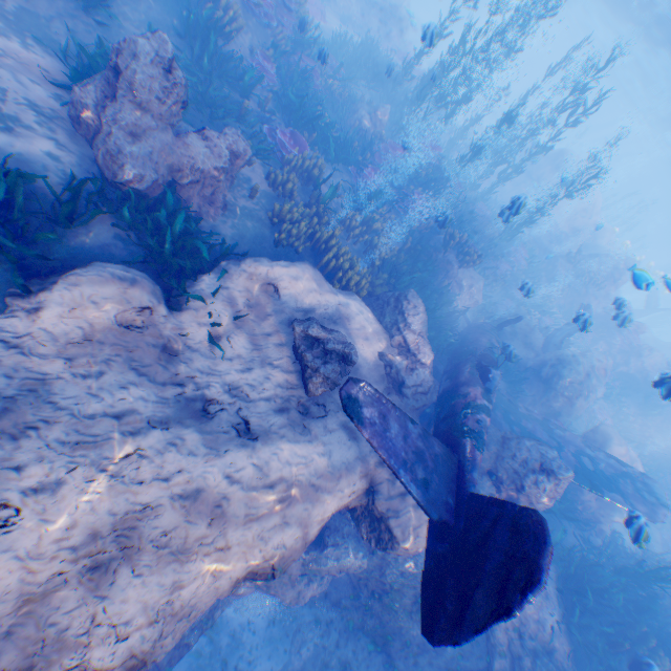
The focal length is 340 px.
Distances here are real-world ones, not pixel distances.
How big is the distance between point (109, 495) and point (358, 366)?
4.98 metres

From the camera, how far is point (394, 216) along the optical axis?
1320cm

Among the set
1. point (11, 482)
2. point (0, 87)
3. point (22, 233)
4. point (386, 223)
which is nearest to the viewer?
point (11, 482)

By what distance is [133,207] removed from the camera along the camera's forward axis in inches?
252

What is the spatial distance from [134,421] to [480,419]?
240 inches

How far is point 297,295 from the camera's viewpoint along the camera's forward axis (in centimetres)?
712

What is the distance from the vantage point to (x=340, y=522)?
26.5 feet

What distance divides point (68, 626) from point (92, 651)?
1.23 feet

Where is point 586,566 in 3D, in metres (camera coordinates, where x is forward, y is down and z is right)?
(9.21, 6.35, 6.89)

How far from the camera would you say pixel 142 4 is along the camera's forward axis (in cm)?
887

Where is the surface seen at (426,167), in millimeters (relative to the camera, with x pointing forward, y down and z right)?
(15125, -7586, 4088)

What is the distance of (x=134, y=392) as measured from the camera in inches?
180

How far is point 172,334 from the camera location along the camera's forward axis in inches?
219

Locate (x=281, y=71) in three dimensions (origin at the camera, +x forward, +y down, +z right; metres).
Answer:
(12.55, -9.87, -2.02)

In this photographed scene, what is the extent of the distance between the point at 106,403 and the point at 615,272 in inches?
1032

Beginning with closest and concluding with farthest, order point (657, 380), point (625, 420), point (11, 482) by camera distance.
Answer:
point (11, 482)
point (657, 380)
point (625, 420)

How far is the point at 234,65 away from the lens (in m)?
10.2

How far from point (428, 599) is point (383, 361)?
475 cm

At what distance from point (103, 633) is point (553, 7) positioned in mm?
21528

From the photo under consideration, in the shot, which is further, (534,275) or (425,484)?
(534,275)

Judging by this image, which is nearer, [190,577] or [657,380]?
[190,577]

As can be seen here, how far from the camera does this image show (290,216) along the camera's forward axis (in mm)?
9023

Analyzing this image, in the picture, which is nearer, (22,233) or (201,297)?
(22,233)
